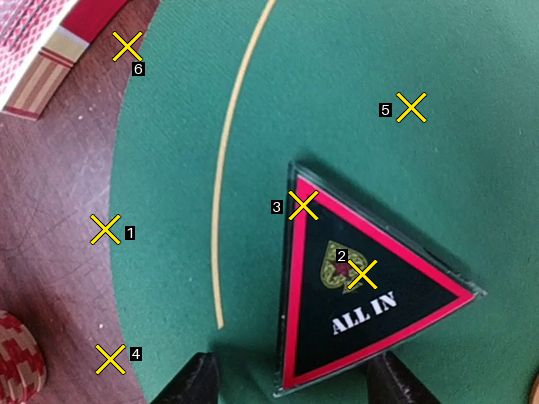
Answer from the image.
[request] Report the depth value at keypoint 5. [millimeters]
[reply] About 87 mm from the camera.
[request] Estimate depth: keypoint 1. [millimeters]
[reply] 100 mm from the camera.
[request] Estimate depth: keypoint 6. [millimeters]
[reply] Keypoint 6 sits about 96 mm away.
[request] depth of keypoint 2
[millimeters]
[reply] That's 87 mm.
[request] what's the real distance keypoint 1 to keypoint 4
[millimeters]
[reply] I get 49 mm.
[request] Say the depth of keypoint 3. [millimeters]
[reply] 87 mm, roughly.
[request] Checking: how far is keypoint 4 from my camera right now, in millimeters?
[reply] 104 mm or so.
